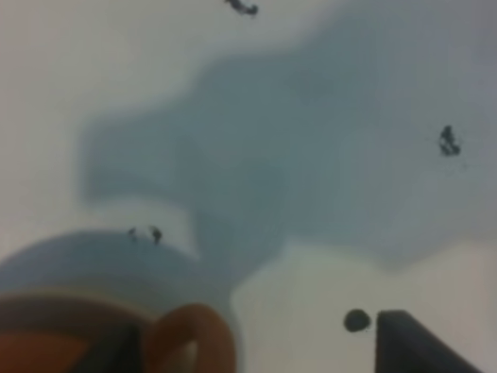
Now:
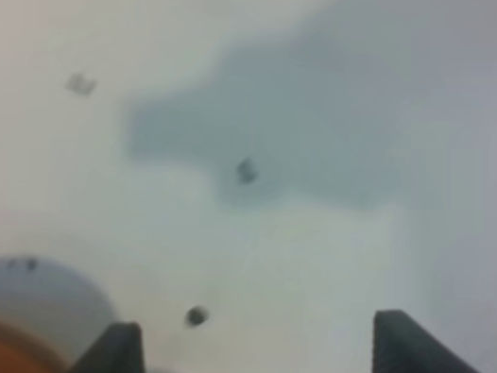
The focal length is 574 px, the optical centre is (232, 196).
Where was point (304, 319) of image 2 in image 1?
[485, 340]
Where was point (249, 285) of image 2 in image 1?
[423, 292]
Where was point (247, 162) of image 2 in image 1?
[446, 134]
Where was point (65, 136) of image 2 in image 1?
[214, 80]
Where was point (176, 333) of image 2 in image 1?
[322, 342]
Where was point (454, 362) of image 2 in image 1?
on the gripper
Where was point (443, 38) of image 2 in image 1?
out of view
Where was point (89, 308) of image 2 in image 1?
[219, 301]
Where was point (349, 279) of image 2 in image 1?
out of view
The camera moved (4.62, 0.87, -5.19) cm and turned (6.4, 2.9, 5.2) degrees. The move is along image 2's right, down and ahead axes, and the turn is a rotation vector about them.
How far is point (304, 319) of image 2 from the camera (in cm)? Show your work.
Same point in image 1: (485, 340)
Lens distortion: small
Corrected for the turn = (485, 340) rotated by (-6.4, -2.9, -5.2) degrees = (474, 383)
Shift in x = 474 - 304 = 170 px
Pixels from centre = 474 - 232 = 242 px
Depth = (focal length · move right - pixels from centre · move ahead) / shift = (574 · 4.62 - 242 · (-5.19)) / 170 = (2651.88 - (-1255.98)) / 170 = 3907.86 / 170 = 23.0 cm
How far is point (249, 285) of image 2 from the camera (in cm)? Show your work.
Same point in image 1: (423, 292)
Lens distortion: small
Corrected for the turn = (423, 292) rotated by (-6.4, -2.9, -5.2) degrees = (406, 341)
Shift in x = 406 - 249 = 157 px
Pixels from centre = 406 - 232 = 174 px
Depth = (focal length · move right - pixels from centre · move ahead) / shift = (574 · 4.62 - 174 · (-5.19)) / 157 = (2651.88 - (-903.06)) / 157 = 3554.94 / 157 = 22.6 cm
